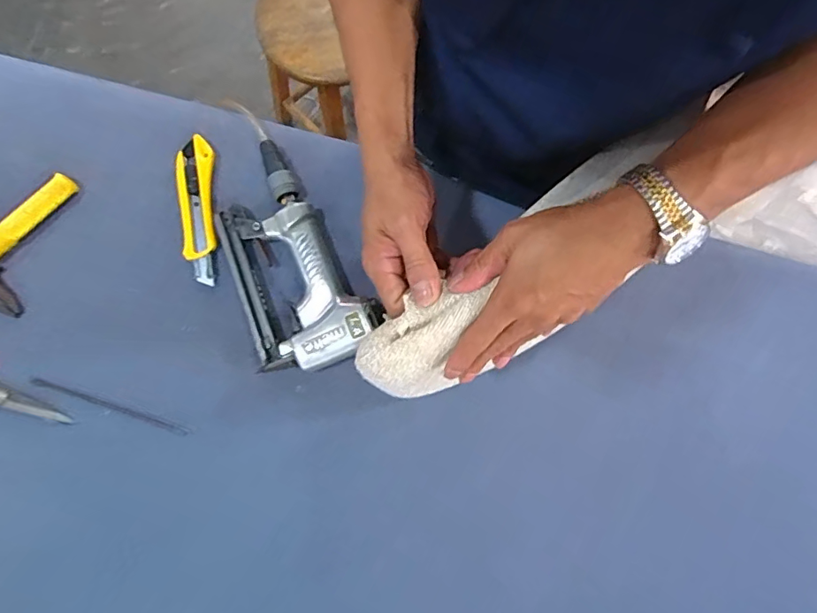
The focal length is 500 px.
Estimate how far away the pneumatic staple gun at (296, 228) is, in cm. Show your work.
Opposite edges: (260, 140), (374, 329)
Actual size across the view ~ 23.2 cm
Apparent size = sqrt((374 - 260)**2 + (329 - 140)**2) = 221 px
Distance from the camera = focal length * actual size / apparent size = 500 * 23.2 / 221 = 52.5 cm
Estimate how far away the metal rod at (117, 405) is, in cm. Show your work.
Opposite edges: (30, 378), (188, 432)
Actual size across the view ~ 16.7 cm
Apparent size = sqrt((188 - 30)**2 + (432 - 378)**2) = 167 px
Distance from the camera = focal length * actual size / apparent size = 500 * 16.7 / 167 = 50.0 cm
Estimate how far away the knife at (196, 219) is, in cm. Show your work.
Opposite edges: (195, 133), (197, 282)
Actual size across the view ~ 16.2 cm
Apparent size = sqrt((197 - 195)**2 + (282 - 133)**2) = 149 px
Distance from the camera = focal length * actual size / apparent size = 500 * 16.2 / 149 = 54.4 cm
